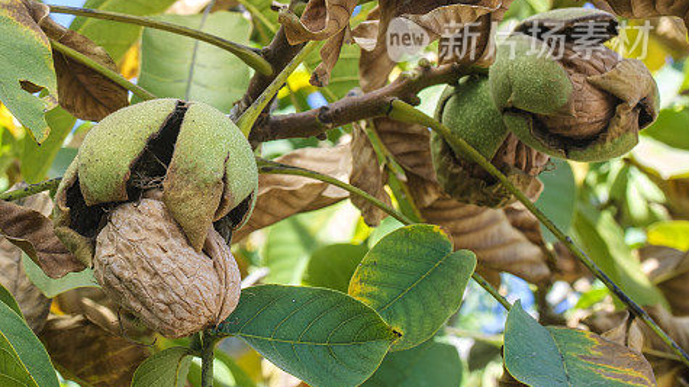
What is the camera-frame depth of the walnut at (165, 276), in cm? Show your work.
Edge pixels: (98, 232), (234, 310)
True size across the line of sight ≈ 3.7 cm
Apparent size = sqrt((234 - 98)^2 + (310 - 232)^2) = 157 px
Focal length ≈ 1670 px
Depth = focal length * true size / apparent size = 1670 * 3.7 / 157 = 39.4 cm
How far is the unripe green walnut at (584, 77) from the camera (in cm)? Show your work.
Edge pixels: (488, 89), (658, 89)
True size across the line of sight ≈ 5.1 cm
Apparent size = 658 - 488 = 170 px
Depth = focal length * true size / apparent size = 1670 * 5.1 / 170 = 50.1 cm
